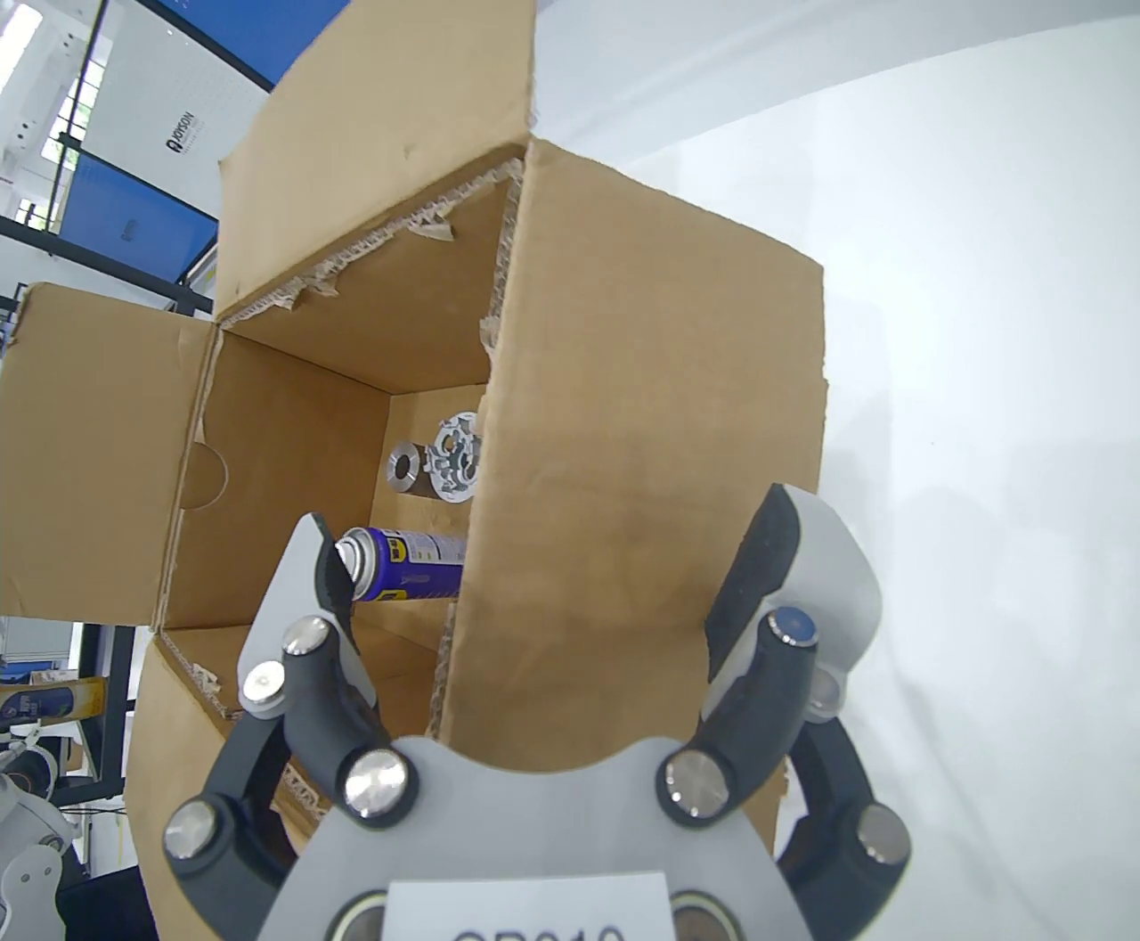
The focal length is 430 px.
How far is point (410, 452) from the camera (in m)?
0.311
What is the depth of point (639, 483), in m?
0.131
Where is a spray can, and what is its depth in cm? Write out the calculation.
Position in the image: (406, 563)
Edge pixels: (400, 531), (400, 601)
Span in the image = 601 − 531 = 70 px
True span ≈ 4.1 cm
Distance = focal length × true span / span in the image = 430 × 4.1 / 70 = 25.2 cm
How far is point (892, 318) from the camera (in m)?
0.198
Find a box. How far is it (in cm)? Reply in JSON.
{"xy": [650, 383], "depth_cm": 13.2}
